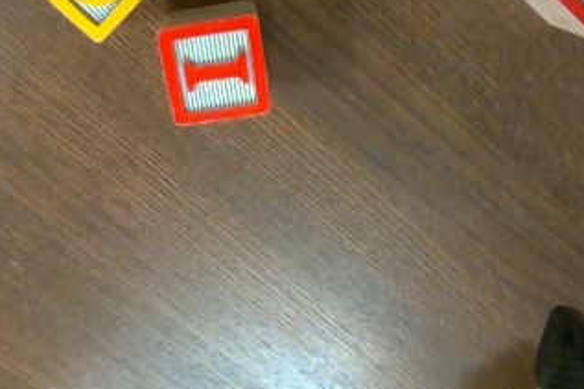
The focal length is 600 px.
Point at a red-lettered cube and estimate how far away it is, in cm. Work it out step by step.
Pixel: (210, 35)
Endpoints: (165, 71), (263, 56)
Size in the image = √((263 - 165)² + (71 - 56)²) = 99 px
Physical size ≈ 2.9 cm
Distance = focal length × physical size / size in the image = 600 × 2.9 / 99 = 17.6 cm
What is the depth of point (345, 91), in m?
0.206
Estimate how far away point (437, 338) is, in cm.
24.1
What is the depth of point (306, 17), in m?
0.198
